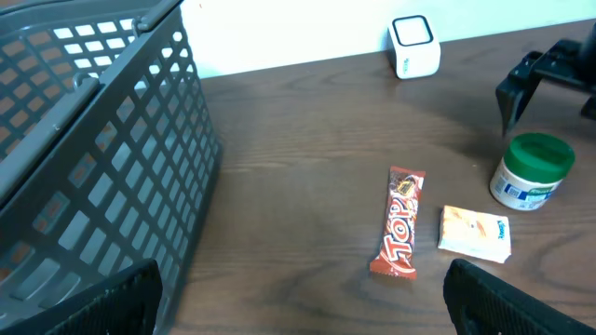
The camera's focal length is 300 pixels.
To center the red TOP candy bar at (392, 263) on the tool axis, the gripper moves 4.4 inches to the right and 7.5 inches down.
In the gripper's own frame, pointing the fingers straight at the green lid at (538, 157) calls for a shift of 11.0 inches to the right and 2.8 inches down.
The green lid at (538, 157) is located 15.0 inches from the end effector's fingertips.
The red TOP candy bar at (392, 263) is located 11.9 inches from the end effector's fingertips.
